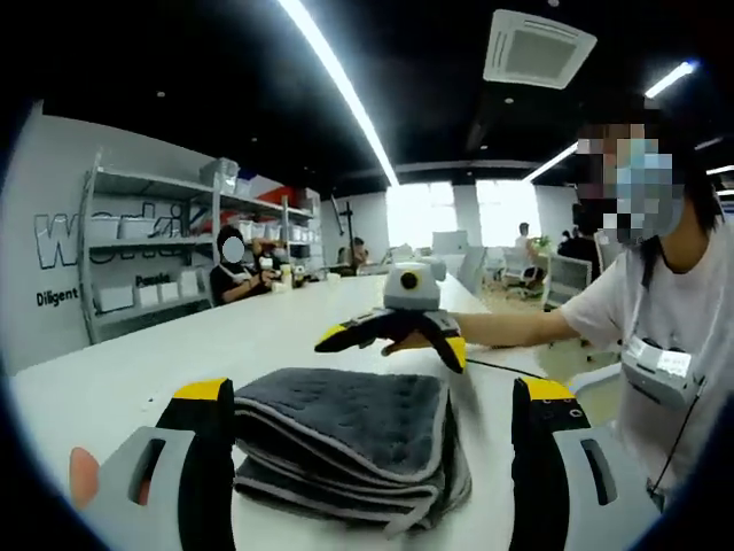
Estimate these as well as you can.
Prompt: How much distance separates the camera from point column 451, row 250?
Response: 5.03 metres.

Prompt: Is point column 368, row 75 more in the foreground than point column 396, row 126?
Response: Yes.

Prompt: Checking: how far is point column 384, row 202 from my camera right now?
Response: 5.80 metres.

Prompt: How far apart are point column 532, row 168 and point column 368, row 75 in real space, point to point?
Response: 4.13 metres.

Prompt: Camera-to-point column 365, row 126 range?
Response: 2.69 metres.

Prompt: What depth would a depth sensor at the camera report for point column 180, row 395?
Response: 0.07 metres.

